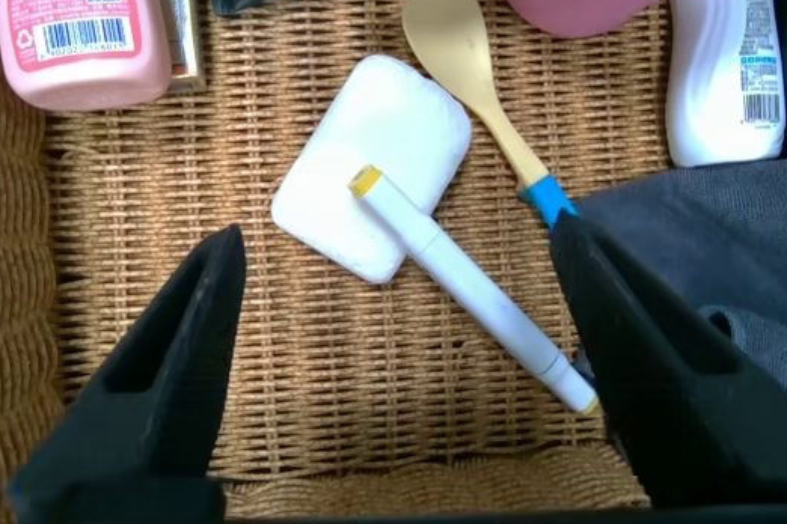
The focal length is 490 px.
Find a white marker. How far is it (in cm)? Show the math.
Pixel: (472, 289)
Edges: (461, 305), (489, 277)
Span in the image = sqrt((489 - 461)**2 + (305 - 277)**2) = 40 px
Real span ~ 1.6 cm
Depth = focal length * real span / span in the image = 490 * 1.6 / 40 = 19.6 cm
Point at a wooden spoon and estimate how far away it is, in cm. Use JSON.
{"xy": [466, 57], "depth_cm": 22.1}
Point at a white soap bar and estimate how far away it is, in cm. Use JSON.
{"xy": [398, 124], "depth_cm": 19.5}
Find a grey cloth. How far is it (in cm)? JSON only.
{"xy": [730, 268], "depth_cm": 21.5}
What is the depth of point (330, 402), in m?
0.22
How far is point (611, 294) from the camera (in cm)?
9.7
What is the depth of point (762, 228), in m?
0.20
